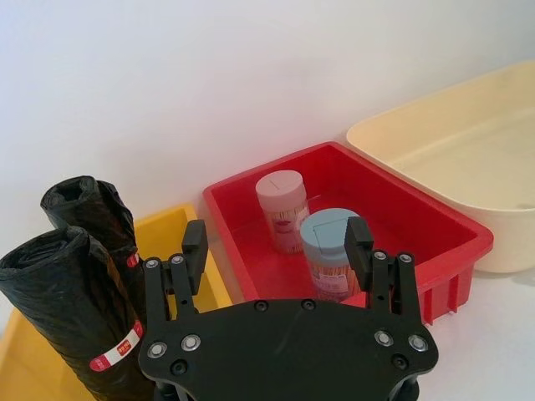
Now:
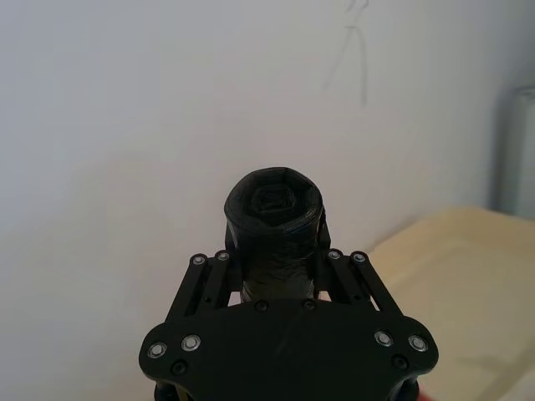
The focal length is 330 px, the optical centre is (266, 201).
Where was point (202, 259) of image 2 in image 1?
on the gripper
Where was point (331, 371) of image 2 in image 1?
on the gripper
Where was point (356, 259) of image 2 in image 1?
on the gripper
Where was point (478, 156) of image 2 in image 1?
out of view
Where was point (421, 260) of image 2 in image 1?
[477, 130]
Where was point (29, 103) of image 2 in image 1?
out of view
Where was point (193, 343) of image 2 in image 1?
on the gripper
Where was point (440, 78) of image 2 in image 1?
out of view
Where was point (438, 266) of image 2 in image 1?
[497, 137]
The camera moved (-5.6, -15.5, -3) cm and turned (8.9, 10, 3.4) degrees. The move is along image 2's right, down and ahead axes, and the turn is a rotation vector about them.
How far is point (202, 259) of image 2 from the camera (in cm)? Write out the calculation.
Match in image 1: it moves with the camera, so can't triangulate
Estimated depth ≈ 15.6 cm
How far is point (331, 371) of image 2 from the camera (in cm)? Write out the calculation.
Match in image 1: it moves with the camera, so can't triangulate
Estimated depth ≈ 9.2 cm
